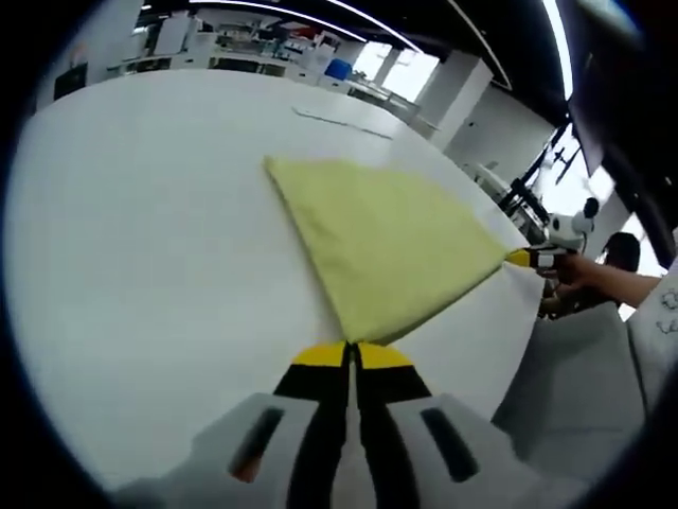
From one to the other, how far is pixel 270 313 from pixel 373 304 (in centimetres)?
7.2

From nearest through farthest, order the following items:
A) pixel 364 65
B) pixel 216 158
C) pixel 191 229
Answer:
pixel 191 229 → pixel 216 158 → pixel 364 65

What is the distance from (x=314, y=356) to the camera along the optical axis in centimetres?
9.7

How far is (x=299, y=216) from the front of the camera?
7.61 inches

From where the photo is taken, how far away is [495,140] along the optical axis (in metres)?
3.739

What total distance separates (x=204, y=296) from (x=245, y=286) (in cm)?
2.8

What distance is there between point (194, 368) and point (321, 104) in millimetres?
684

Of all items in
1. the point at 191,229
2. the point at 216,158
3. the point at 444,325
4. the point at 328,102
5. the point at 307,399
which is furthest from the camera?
the point at 328,102

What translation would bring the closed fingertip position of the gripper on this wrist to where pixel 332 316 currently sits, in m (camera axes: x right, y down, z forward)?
(-0.009, -0.005, 0.020)

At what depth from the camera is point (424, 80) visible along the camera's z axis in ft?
13.884

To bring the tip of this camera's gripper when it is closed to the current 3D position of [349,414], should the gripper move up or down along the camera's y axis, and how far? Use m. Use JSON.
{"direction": "down", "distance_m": 0.044}

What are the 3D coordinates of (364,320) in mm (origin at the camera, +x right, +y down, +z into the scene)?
(11, 48, 145)

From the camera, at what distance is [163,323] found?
0.291ft

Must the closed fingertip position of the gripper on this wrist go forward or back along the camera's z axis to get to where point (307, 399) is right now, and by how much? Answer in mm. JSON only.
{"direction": "back", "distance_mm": 59}

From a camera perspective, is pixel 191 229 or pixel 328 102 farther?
pixel 328 102

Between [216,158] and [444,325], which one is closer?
[444,325]

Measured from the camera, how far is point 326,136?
373 millimetres

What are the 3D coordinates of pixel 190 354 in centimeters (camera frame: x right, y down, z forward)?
(-8.5, 5.7, 8.7)

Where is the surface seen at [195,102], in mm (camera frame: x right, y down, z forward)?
(-303, -289, 290)

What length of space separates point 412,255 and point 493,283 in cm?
16.8

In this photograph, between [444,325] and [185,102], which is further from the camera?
[185,102]

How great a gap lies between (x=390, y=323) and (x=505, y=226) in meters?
0.636

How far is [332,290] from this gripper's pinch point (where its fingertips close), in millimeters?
38

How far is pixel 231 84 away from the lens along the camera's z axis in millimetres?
454

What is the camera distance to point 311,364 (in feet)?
0.297

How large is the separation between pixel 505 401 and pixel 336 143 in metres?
0.445

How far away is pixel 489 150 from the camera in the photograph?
3892 millimetres
